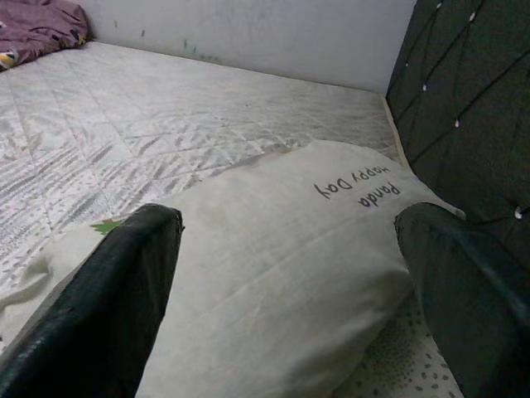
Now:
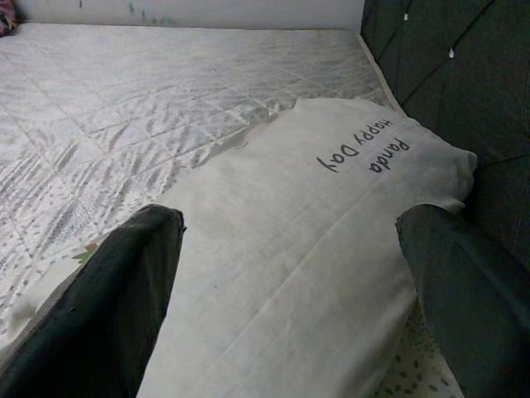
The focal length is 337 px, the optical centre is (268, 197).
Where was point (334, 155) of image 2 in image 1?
[330, 185]
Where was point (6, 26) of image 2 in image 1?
[76, 41]
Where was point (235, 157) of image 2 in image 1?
[245, 173]
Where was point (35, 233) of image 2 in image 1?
[59, 210]
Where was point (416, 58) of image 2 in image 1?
[427, 124]
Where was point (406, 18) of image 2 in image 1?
[424, 89]
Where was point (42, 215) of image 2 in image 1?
[69, 197]
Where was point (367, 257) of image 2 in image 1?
[340, 272]
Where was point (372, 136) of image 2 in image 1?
[368, 177]
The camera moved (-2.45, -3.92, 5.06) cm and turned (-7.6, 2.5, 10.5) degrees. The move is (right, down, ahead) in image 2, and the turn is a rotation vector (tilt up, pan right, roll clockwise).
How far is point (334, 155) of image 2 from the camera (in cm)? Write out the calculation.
Match in image 1: (330, 185)
Lens distortion: small
With the camera's turn undone = (330, 185) rotated by (7.6, -2.5, -10.5) degrees = (308, 130)
Parallax in x = 308 − 334 = -26 px
Pixels from centre = 308 − 268 = 40 px
Depth = (focal length × move right − pixels from centre × move ahead) / parallax = (337 × (-2.45) − 40 × 5.06) / (-26) = (-825.65 − 202.4) / (-26) = -1028.05 / (-26) = 39.5 cm
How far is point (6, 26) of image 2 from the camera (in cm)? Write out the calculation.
Match in image 1: (76, 41)
Lens distortion: small
With the camera's turn undone = (76, 41) rotated by (7.6, -2.5, -10.5) degrees = (10, 22)
Parallax in x = 10 − 6 = 4 px, too small to triangulate
Depth by eye ≈ 113.3 cm
